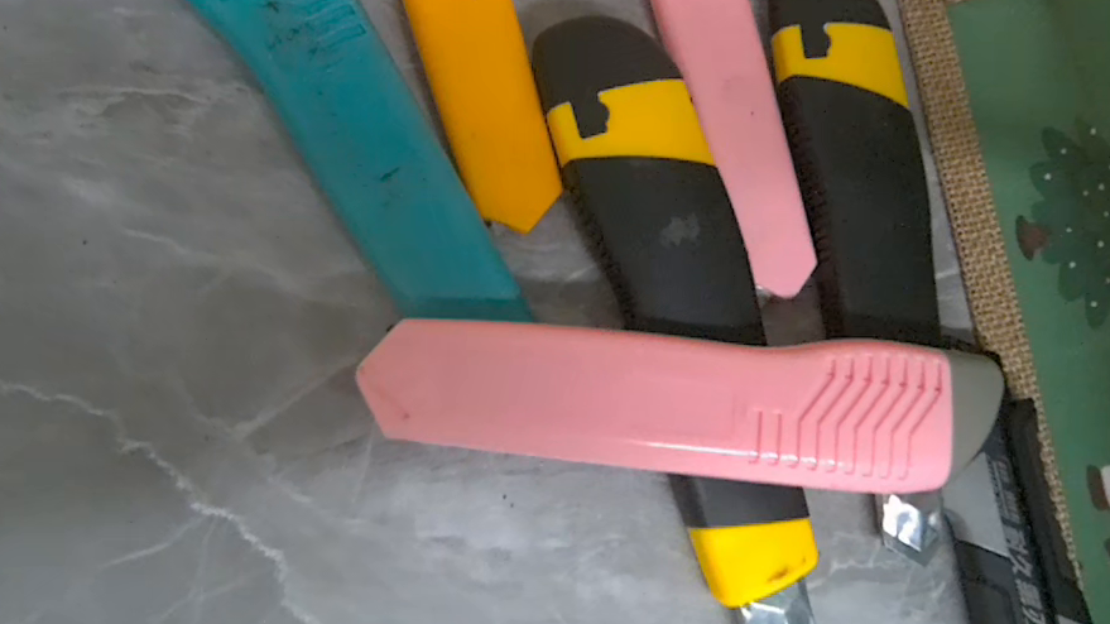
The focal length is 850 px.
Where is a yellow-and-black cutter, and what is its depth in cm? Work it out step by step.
Pixel: (851, 135)
Edge pixels: (797, 166), (918, 142)
Apparent span = sqrt((918 - 797)^2 + (166 - 142)^2) = 123 px
True span ≈ 3.7 cm
Depth = focal length * true span / apparent span = 850 * 3.7 / 123 = 25.6 cm
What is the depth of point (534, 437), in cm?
18.3
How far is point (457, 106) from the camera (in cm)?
21.0
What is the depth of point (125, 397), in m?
0.18
